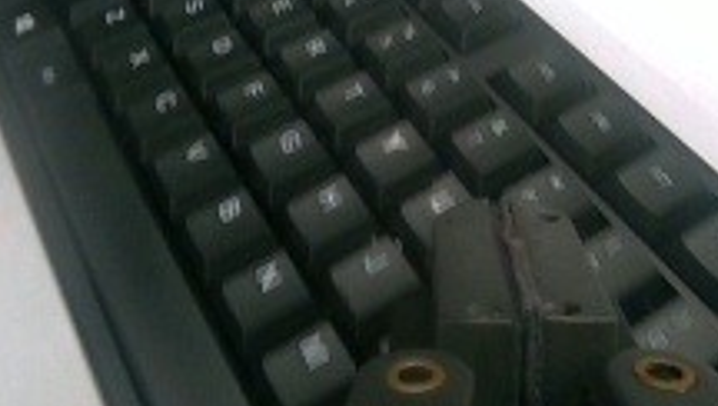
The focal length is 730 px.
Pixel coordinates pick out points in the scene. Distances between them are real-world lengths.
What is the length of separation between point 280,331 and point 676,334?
7.2cm

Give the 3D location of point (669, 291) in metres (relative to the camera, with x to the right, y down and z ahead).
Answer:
(0.058, 0.016, 0.129)

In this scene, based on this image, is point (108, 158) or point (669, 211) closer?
point (669, 211)

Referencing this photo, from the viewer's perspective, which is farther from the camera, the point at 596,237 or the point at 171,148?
the point at 171,148

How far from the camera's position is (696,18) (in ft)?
0.656

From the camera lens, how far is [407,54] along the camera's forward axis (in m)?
0.173

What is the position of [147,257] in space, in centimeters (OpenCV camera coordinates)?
(-4.2, 1.1, 15.2)

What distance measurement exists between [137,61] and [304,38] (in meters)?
0.041

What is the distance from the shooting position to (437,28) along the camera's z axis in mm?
184

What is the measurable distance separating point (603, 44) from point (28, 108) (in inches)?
5.88

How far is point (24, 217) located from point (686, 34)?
0.181 meters

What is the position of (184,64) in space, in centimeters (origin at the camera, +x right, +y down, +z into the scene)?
(-4.2, -3.4, 18.4)

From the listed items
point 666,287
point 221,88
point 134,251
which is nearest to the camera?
point 666,287

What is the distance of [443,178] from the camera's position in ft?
0.499

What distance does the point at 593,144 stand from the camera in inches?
5.91

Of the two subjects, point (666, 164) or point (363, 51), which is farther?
point (363, 51)

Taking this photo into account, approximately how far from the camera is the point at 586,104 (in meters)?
0.157

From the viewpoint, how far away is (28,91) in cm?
18.5

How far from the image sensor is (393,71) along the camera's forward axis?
0.171 metres

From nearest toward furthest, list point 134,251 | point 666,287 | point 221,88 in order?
point 666,287 → point 134,251 → point 221,88

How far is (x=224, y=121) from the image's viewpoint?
17.0 centimetres

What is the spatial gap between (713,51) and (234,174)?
13.3 centimetres

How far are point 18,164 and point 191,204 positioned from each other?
4.9 centimetres
